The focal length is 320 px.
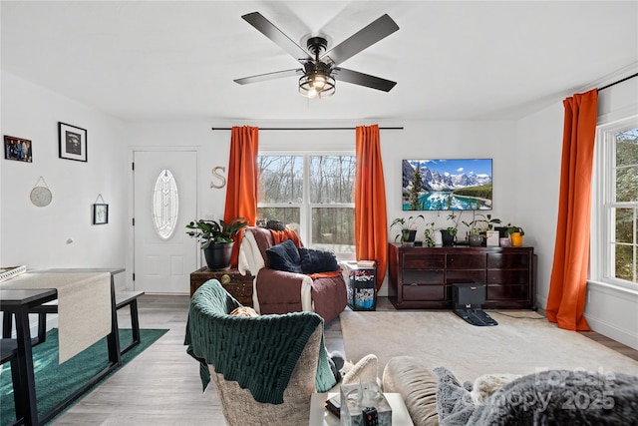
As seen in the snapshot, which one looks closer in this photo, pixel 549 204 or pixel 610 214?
pixel 610 214

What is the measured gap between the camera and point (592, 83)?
312cm

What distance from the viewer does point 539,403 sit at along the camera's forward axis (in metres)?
0.50

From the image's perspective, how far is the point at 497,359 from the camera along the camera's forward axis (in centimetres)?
266

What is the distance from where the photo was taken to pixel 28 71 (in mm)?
2861

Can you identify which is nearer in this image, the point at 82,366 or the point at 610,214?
the point at 82,366

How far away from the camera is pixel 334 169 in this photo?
4590 mm

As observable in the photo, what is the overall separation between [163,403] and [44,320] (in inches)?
70.7

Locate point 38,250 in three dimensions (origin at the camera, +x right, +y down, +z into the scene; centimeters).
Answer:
(-282, 38, 322)

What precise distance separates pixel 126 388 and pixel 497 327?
3.42 meters

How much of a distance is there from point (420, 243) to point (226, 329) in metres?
3.46

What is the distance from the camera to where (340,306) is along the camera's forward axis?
3.57 meters

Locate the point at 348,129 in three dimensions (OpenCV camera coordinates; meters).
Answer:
(0.41, -1.18, 4.51)

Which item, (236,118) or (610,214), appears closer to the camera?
(610,214)

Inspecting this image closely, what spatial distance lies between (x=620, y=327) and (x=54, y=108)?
6.05 metres

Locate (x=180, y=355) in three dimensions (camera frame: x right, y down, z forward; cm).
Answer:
(-119, 123, 278)

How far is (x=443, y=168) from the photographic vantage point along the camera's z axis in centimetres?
446

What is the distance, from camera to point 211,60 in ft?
8.66

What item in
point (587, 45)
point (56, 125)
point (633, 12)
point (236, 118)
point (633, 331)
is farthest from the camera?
point (236, 118)

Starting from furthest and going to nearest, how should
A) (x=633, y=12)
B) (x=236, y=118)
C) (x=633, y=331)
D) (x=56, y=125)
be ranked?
(x=236, y=118) → (x=56, y=125) → (x=633, y=331) → (x=633, y=12)

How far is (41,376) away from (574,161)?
5093mm

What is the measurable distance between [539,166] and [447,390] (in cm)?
405

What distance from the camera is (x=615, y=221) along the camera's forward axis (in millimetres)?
3217
